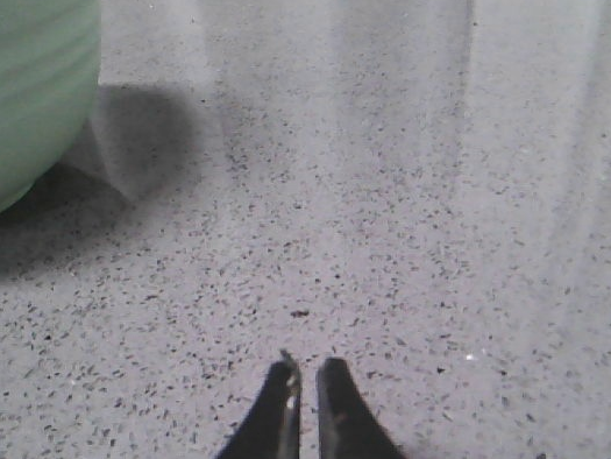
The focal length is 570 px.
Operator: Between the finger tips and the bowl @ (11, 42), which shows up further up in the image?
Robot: the bowl @ (11, 42)
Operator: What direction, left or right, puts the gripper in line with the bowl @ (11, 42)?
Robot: left
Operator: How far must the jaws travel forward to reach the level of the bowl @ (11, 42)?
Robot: 4.1 inches
